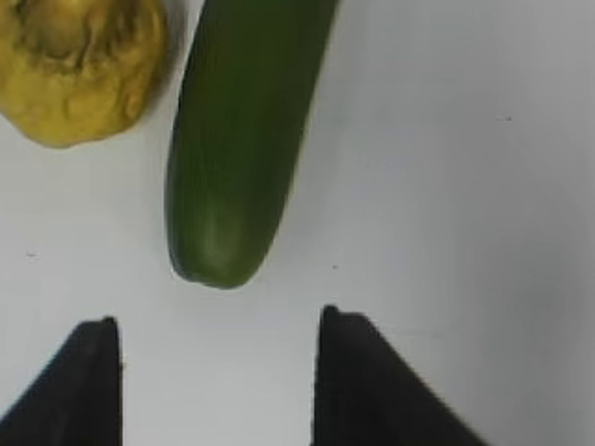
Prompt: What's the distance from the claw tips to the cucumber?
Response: 8.2 in

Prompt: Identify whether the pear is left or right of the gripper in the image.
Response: left

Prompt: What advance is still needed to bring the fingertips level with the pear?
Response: 7.4 in

